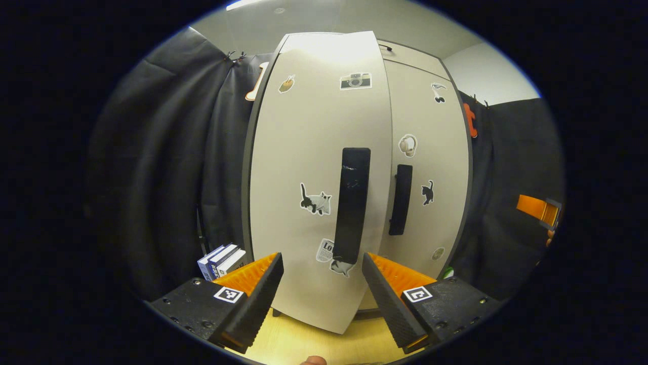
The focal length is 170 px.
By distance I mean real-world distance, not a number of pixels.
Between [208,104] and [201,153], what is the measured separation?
0.289 m

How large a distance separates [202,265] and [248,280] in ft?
1.500

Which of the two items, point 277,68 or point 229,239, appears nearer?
point 277,68

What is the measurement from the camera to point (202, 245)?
60.2 cm

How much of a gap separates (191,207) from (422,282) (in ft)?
2.623

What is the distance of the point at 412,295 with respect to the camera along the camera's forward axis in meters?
0.056

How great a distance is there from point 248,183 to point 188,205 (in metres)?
0.503

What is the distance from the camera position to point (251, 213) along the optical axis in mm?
292

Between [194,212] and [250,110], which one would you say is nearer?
[194,212]

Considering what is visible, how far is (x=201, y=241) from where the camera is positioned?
0.600m

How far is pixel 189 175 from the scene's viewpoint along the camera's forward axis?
52.4 cm

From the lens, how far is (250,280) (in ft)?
0.278

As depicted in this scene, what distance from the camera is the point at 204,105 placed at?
53.2cm

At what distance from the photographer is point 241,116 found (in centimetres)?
65.8

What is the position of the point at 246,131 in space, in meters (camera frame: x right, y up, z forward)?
(-0.370, 0.290, 0.676)

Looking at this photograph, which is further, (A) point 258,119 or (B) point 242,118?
(B) point 242,118

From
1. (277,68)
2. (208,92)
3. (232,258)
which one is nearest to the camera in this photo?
(277,68)

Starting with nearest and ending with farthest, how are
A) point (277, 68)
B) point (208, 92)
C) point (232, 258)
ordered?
point (277, 68), point (232, 258), point (208, 92)

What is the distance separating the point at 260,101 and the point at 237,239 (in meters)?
0.736

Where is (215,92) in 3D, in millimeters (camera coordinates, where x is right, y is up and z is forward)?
(-572, 557, 575)

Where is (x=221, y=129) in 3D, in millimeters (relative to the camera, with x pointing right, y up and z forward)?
(-501, 313, 642)

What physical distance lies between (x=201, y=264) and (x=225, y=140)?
0.623m

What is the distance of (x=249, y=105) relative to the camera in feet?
2.141
